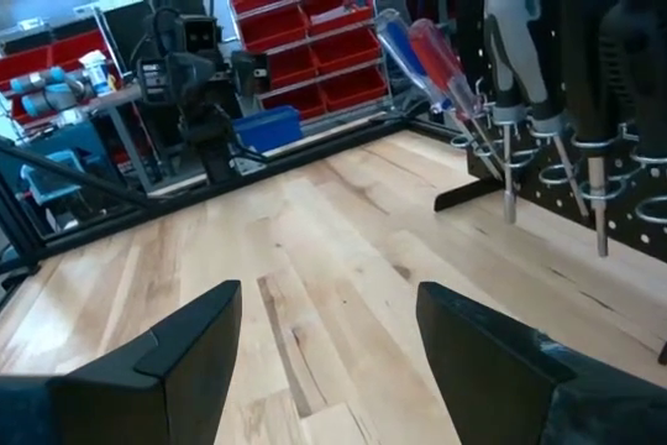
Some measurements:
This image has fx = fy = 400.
side shift to align with the thin metal rod seen at <558, 140> (inches) = 6.9 to the right
the thin metal rod seen at <558, 140> camera distance (inches) = 11.0
